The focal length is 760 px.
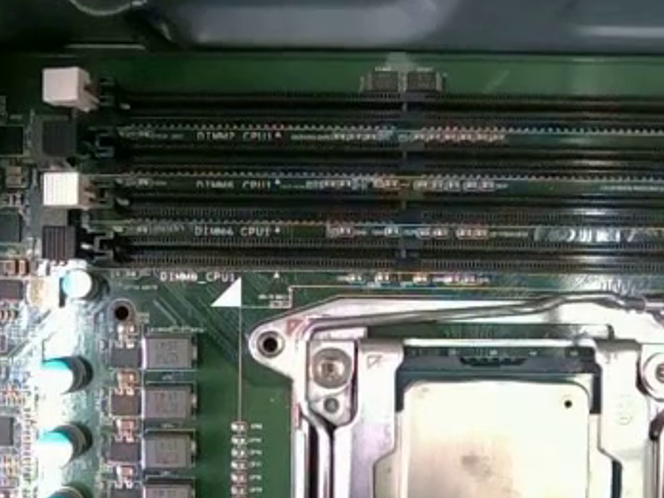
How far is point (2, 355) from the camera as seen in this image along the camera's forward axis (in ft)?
0.510

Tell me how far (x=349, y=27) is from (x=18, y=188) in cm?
7.8

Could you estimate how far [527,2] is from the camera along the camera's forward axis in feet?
0.505

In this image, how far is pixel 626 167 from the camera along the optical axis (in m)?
0.170

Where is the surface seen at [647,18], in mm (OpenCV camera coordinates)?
(62, -45, 164)

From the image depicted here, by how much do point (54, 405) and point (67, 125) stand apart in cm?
5.9

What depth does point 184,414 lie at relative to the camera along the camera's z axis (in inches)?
5.95

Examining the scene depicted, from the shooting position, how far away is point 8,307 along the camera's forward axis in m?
0.157

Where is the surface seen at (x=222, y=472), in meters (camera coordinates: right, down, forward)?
(-0.023, 0.048, 0.157)

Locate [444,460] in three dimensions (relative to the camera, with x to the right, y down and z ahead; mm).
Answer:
(23, 43, 155)

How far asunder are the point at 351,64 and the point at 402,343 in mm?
60

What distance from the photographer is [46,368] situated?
148 mm

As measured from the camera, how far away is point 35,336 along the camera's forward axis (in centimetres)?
15.7

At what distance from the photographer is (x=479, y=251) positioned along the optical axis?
0.546ft

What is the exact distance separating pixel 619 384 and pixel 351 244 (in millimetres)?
62

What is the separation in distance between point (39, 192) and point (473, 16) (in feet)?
0.315

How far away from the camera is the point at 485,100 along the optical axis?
17.0 cm

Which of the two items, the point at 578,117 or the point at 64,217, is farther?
the point at 578,117

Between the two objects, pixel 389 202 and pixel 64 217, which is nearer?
pixel 64 217

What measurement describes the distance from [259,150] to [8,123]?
55mm
